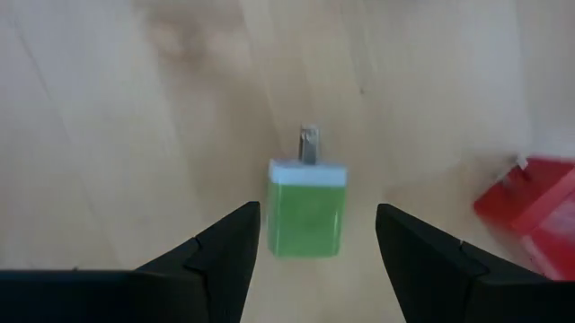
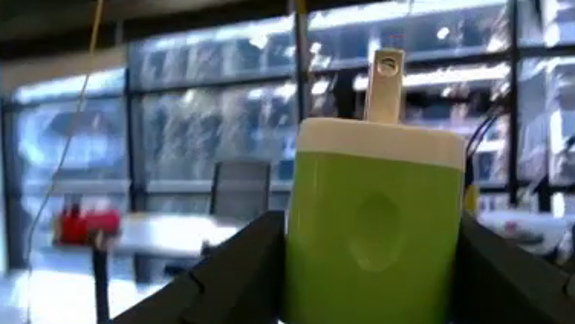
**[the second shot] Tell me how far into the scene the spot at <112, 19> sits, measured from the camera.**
155.0 inches

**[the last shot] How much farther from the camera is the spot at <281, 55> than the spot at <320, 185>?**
136.7 inches

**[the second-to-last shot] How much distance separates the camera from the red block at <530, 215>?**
5.6 inches

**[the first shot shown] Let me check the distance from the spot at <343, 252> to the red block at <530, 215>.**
3.7 inches

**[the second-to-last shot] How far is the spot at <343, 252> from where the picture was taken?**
6.3 inches

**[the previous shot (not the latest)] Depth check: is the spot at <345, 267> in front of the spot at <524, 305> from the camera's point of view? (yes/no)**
no

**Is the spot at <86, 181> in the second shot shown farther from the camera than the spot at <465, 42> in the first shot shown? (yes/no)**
yes

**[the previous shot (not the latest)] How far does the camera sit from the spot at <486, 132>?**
6.4 inches

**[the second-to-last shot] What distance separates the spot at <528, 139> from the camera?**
6.5 inches

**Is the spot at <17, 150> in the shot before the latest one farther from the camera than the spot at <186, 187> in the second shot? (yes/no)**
no

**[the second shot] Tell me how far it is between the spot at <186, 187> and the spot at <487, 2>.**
100.2 inches

